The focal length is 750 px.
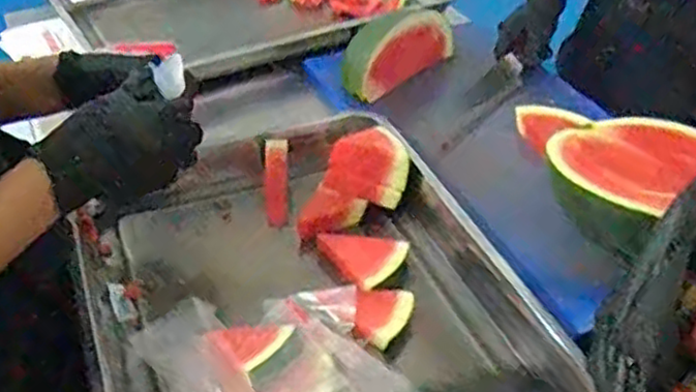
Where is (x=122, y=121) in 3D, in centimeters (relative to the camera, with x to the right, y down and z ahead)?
(-19.7, -6.5, 66.0)

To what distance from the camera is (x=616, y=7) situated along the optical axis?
1.165 m

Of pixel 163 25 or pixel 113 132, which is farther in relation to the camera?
pixel 163 25

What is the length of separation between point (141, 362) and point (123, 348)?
0.072 feet

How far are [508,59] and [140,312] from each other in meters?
0.602

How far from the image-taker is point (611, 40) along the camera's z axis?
1178mm

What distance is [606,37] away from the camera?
118.1 cm

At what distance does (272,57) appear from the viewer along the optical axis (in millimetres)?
1125

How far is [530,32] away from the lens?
3.518 feet

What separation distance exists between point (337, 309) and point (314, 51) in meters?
0.542

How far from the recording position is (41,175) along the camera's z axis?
2.005 feet

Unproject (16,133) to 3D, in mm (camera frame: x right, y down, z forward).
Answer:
(-347, -65, 791)

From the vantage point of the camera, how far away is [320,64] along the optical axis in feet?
3.679

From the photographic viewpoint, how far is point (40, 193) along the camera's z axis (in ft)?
1.997

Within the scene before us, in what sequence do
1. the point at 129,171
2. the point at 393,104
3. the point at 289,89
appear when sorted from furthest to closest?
the point at 289,89 > the point at 393,104 > the point at 129,171

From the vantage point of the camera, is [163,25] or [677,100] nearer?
[677,100]

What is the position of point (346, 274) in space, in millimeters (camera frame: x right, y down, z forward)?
(-1, 78, 747)

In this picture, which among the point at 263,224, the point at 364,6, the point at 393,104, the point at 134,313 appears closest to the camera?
the point at 134,313

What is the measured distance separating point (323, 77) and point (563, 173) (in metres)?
0.485

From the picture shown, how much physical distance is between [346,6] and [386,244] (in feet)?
2.178

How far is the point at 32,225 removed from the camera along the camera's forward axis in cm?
61.4

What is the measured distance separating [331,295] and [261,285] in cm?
15.6

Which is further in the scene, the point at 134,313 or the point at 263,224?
the point at 263,224
